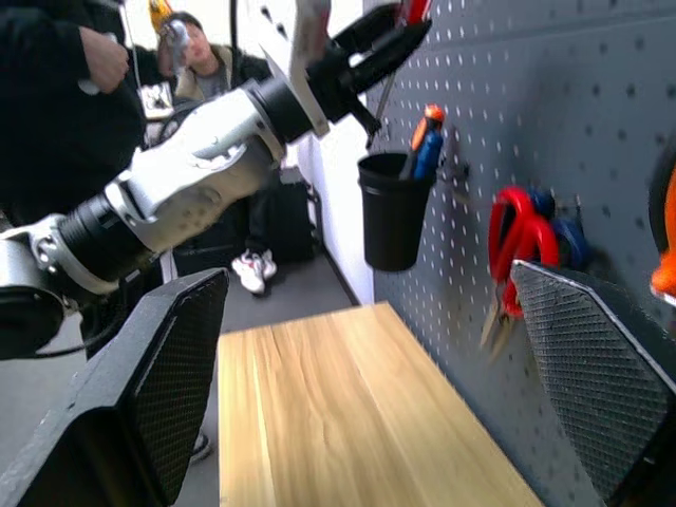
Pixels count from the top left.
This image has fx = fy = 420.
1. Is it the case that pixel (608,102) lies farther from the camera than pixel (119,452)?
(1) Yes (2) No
(1) Yes
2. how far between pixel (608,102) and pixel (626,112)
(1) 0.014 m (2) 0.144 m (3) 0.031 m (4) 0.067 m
(1) 0.014 m
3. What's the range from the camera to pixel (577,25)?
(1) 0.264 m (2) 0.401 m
(1) 0.264 m
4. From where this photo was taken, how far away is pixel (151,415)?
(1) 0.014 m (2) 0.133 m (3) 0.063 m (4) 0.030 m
(3) 0.063 m
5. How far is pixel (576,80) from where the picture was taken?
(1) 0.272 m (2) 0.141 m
(1) 0.272 m
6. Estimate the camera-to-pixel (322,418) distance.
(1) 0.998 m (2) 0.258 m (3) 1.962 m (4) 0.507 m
(4) 0.507 m
